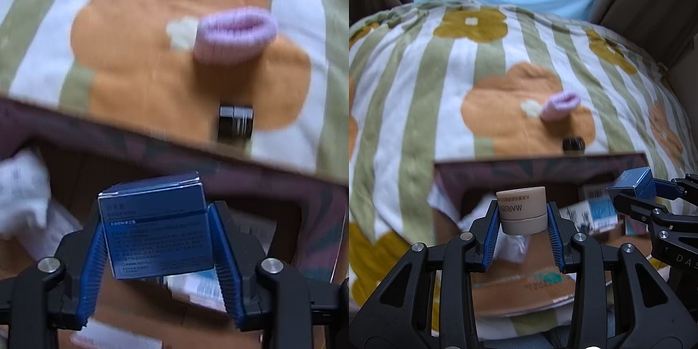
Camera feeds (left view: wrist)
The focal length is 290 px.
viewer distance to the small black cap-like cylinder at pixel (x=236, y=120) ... 25 centimetres.
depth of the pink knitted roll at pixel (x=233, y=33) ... 25 centimetres.
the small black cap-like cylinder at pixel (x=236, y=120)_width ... 3 centimetres.
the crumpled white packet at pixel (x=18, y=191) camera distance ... 22 centimetres.
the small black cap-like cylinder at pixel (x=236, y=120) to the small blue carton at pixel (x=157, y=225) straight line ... 17 centimetres.
